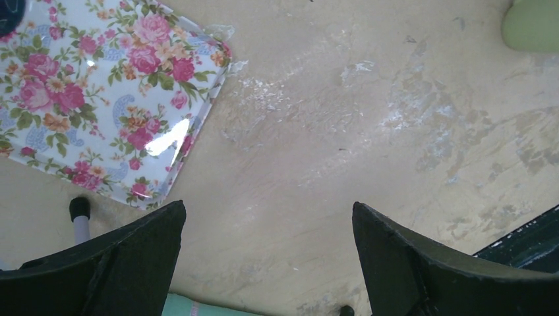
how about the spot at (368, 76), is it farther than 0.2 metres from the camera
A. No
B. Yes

B

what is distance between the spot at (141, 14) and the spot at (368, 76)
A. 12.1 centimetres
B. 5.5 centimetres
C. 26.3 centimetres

C

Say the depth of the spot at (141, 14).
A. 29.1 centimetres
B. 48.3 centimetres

A

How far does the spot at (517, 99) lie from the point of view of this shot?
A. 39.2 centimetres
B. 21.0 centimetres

A

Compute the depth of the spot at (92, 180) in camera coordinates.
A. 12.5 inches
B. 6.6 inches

A

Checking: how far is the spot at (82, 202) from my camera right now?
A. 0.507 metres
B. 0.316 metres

B

